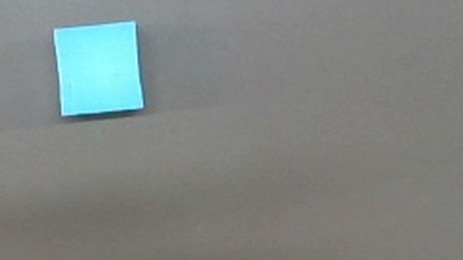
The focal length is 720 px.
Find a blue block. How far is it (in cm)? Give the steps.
Pixel: (97, 54)
Endpoints: (94, 26), (103, 111)
Size in the image = √((103 - 94)² + (111 - 26)²) = 85 px
Real size ≈ 6.5 cm
Depth = focal length × real size / size in the image = 720 × 6.5 / 85 = 55.1 cm
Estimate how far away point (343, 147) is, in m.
0.581
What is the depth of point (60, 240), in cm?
58.7
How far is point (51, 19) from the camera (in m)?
0.554
